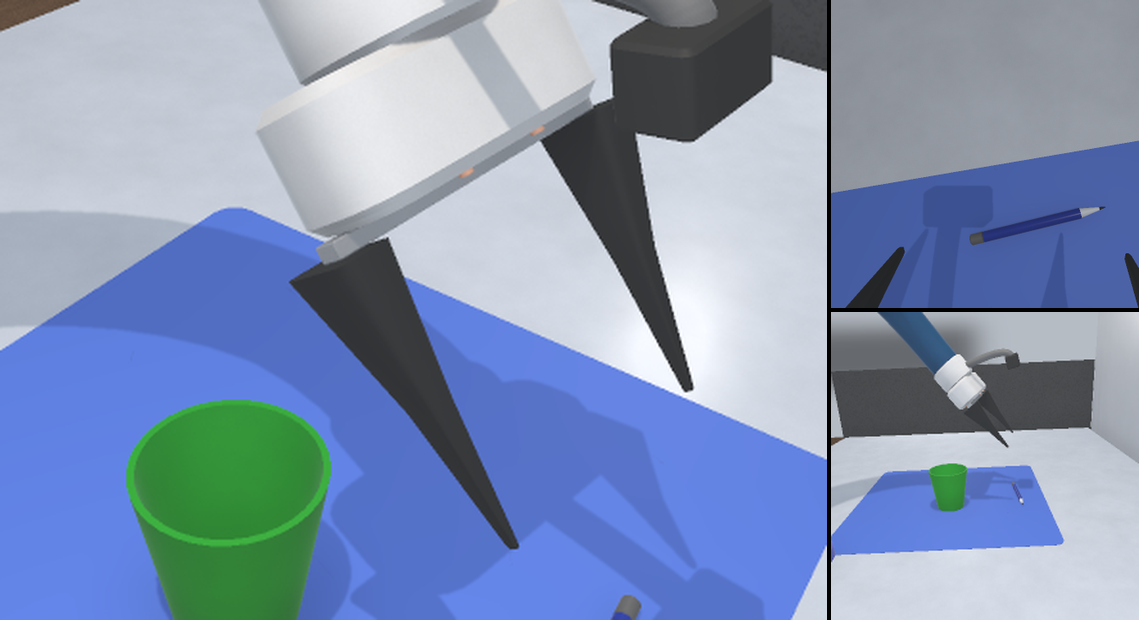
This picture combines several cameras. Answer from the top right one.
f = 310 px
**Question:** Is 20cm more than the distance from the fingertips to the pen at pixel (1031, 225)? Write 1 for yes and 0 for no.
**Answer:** 1

